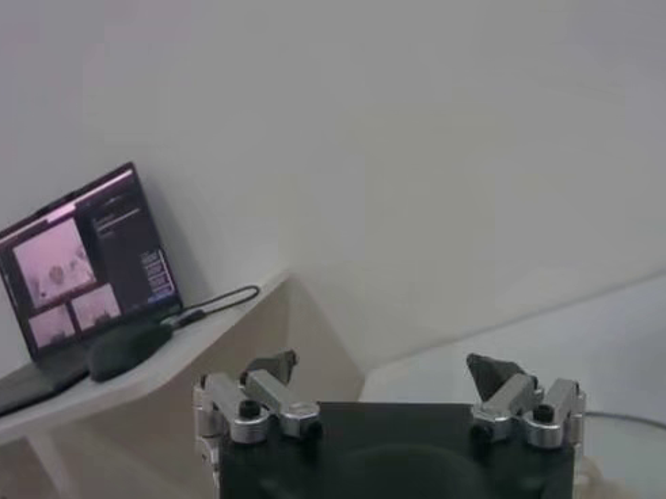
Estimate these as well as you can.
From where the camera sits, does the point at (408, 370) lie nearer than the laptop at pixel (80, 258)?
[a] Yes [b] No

a

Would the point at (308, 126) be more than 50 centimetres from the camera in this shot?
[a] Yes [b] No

a

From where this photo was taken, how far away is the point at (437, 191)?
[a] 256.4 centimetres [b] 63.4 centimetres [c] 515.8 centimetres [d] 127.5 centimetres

b

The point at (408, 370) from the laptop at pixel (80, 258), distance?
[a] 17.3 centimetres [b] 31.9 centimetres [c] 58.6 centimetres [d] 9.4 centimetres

c

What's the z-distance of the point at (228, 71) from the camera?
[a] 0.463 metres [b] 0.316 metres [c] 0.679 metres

c

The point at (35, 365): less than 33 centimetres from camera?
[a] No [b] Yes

a

